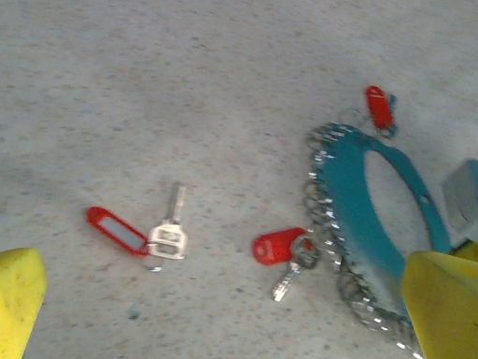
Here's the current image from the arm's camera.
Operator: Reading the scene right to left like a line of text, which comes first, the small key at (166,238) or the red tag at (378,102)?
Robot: The red tag
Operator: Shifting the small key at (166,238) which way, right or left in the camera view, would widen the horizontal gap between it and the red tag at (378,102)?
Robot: Left
